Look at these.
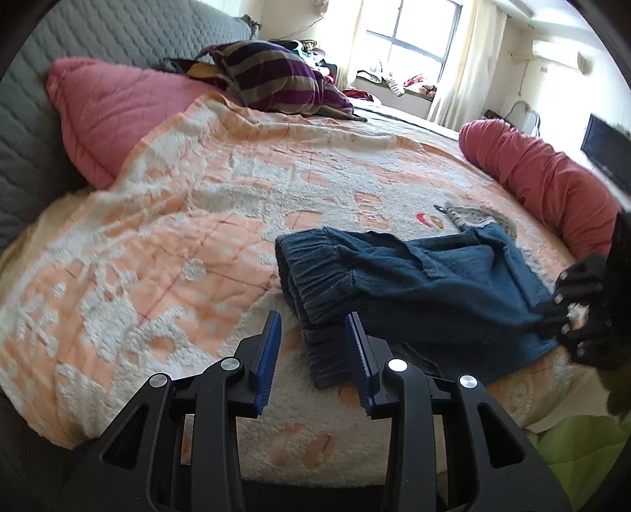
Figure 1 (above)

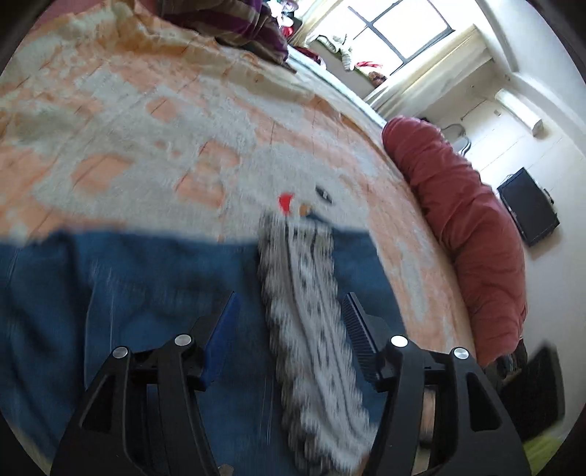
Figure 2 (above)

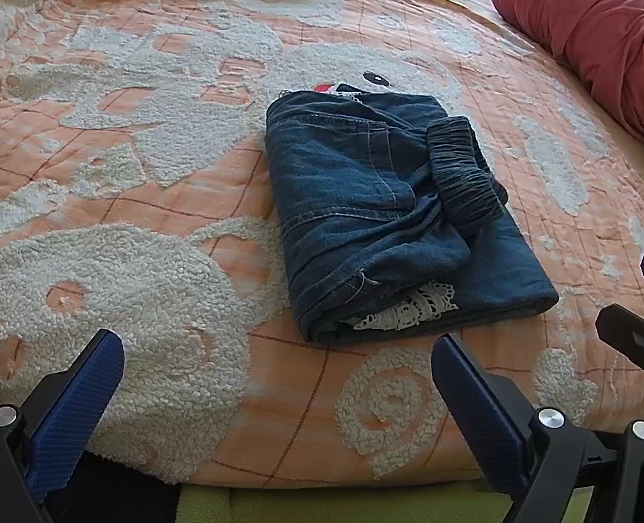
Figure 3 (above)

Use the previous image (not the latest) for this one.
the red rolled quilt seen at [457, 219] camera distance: 0.601 m
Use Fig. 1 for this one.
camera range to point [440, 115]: 2.344 m
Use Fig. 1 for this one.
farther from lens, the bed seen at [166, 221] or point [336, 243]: the bed seen at [166, 221]
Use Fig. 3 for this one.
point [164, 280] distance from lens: 0.202 m
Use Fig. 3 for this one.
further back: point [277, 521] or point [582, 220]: point [582, 220]
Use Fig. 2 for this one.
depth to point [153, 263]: 0.115 m
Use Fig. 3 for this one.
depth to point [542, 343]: 0.237 m
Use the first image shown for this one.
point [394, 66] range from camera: 2.297 m
